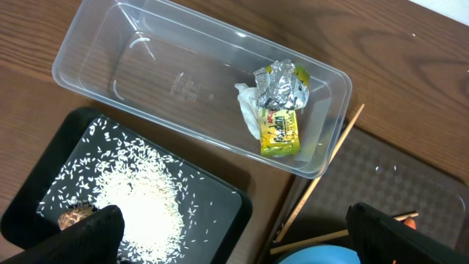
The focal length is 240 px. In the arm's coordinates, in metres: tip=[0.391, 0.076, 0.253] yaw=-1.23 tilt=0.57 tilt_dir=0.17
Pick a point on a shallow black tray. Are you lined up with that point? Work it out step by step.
Shallow black tray: at (26, 228)
Where the gripper would land: (216, 174)
Gap right in the image ≈ -0.249 m
Gap up in the image ≈ -0.072 m
Image right, in the arm's axes = (cos(yaw), sin(yaw)) = (cos(-1.23), sin(-1.23)) = (0.334, -0.942)
Image up, in the arm's axes = (-sin(yaw), cos(yaw)) = (0.942, 0.334)
Move = gap right × image right + gap up × image up = -0.249 × (0.334, -0.942) + (-0.072) × (0.942, 0.334) = (-0.151, 0.211) m
New position = tip + move = (0.391, 0.076) + (-0.151, 0.211) = (0.240, 0.287) m
Length of the move = √((-0.151)² + 0.211²) = 0.259 m
Lined up (within 0.02 m)? 0.259 ≥ 0.02, so no
